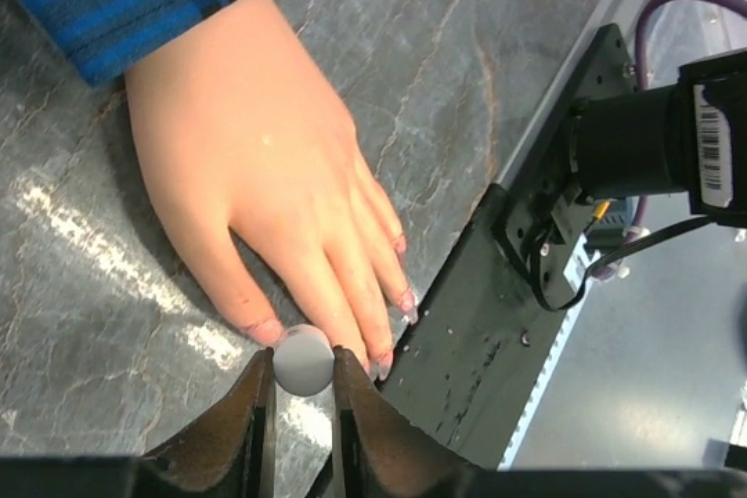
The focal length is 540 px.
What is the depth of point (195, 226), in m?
0.177
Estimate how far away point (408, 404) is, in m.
0.279
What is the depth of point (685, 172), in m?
0.292
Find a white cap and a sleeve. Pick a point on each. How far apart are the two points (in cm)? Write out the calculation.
White cap: at (302, 352), depth ≈ 13.8 cm
Sleeve: at (108, 13), depth ≈ 13.5 cm
Gap across the image ≈ 9.8 cm
Depth gap = 13.8 − 13.5 = 0.3 cm
Total distance = √(gap across the image² + depth gap²) = √(9.8² + 0.3²) = 9.8 cm
